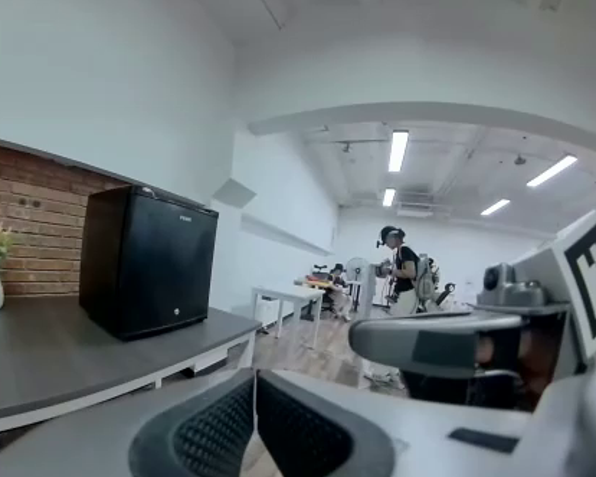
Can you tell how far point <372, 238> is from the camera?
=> 6.06 metres
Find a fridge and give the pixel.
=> <147, 261>
